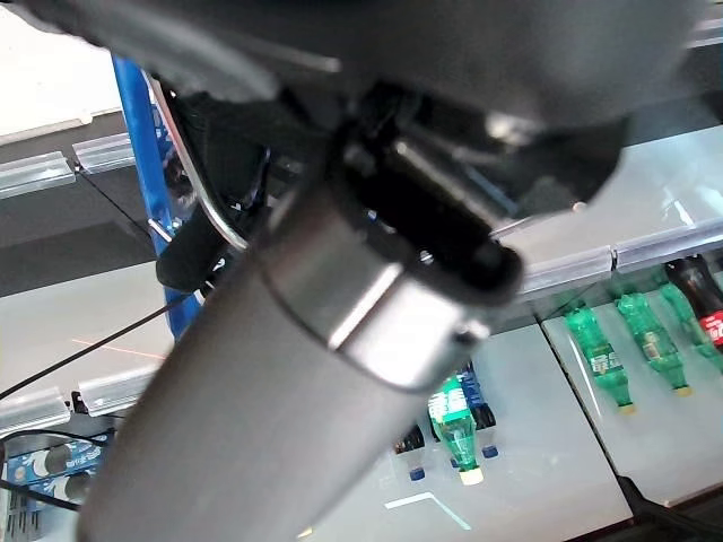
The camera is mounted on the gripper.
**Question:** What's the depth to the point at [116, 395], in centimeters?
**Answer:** 49.3cm

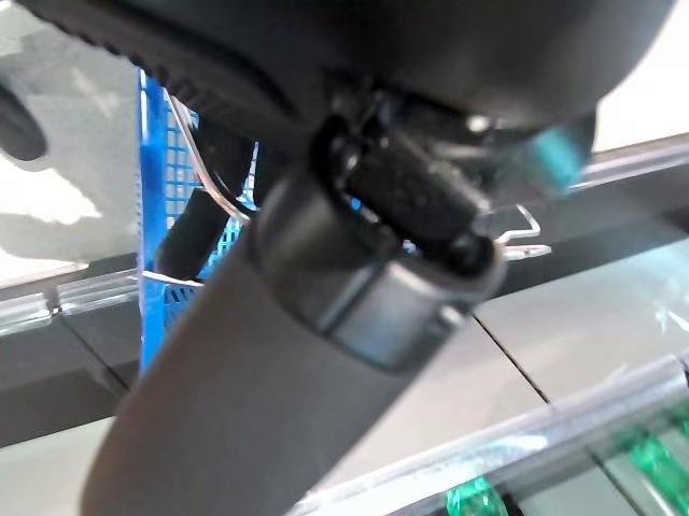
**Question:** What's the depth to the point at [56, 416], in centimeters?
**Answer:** 64.4cm

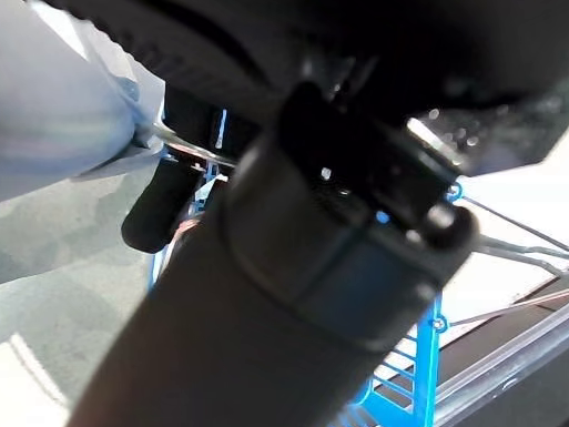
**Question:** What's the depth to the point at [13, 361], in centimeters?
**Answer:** 45.1cm

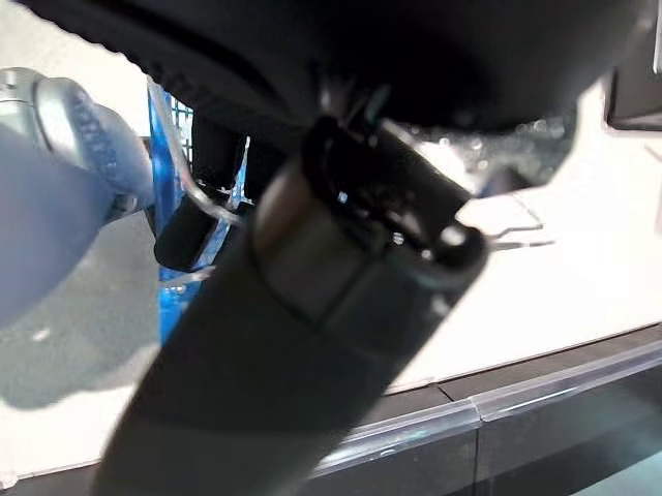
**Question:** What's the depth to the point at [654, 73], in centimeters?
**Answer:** 56.2cm

